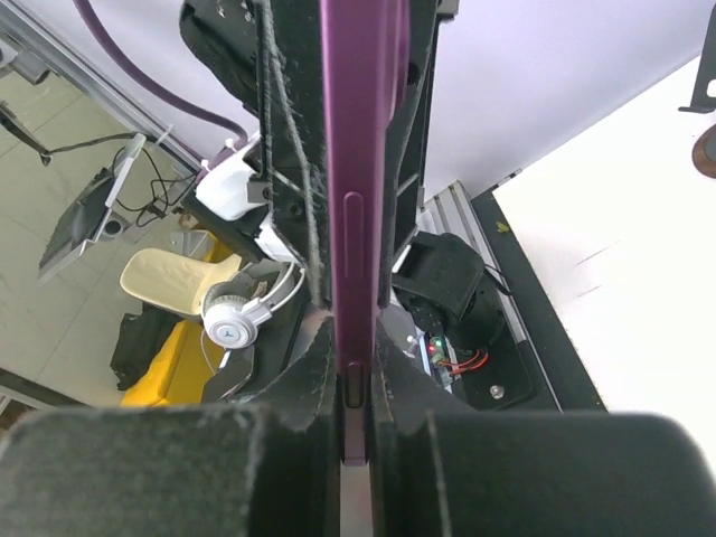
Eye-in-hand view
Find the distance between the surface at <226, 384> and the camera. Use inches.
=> The depth is 30.5 in.
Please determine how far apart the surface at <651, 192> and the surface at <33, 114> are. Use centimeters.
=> Just about 337.3 cm.
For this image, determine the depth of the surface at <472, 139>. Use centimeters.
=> Estimated at 68.2 cm.
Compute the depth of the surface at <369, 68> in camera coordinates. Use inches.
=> The depth is 2.2 in.
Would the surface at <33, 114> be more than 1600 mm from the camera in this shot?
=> yes
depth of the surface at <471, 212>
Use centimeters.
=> 66.3 cm, roughly.
